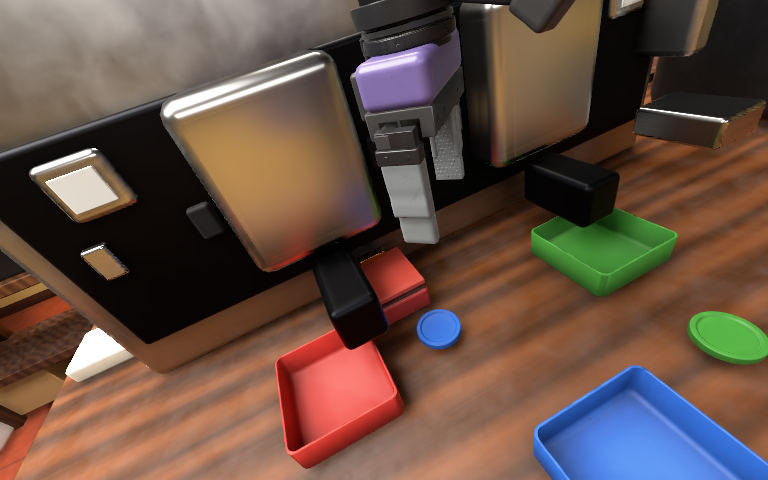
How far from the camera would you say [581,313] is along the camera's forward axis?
0.412 m

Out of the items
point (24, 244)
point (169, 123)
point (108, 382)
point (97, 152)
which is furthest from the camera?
point (108, 382)

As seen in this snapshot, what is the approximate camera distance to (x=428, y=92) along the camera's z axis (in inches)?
7.54

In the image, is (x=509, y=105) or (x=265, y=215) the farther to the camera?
(x=509, y=105)

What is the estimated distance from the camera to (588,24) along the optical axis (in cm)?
40.1

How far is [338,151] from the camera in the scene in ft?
1.172

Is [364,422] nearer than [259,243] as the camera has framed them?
Yes

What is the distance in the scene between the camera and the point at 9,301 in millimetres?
2765

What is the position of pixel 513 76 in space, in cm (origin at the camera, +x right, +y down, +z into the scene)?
(16.3, -20.5, 39.6)

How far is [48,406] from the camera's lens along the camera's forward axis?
5.959 feet

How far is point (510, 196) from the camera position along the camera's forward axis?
0.607 metres

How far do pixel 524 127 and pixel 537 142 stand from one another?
0.039 meters

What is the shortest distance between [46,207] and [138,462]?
331 millimetres

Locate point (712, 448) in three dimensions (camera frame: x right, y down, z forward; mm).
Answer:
(279, 177, 268)

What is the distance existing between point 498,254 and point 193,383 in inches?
20.72

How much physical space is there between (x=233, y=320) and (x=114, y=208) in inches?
9.18

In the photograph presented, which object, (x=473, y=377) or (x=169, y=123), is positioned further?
(x=473, y=377)

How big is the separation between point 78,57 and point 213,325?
365mm

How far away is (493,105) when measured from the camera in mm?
415

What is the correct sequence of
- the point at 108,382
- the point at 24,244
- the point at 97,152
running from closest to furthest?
the point at 97,152, the point at 24,244, the point at 108,382

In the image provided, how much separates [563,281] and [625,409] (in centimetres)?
18.1

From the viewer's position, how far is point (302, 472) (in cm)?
34.7

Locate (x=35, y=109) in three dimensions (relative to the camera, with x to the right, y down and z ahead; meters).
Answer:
(-0.339, -0.127, 0.307)
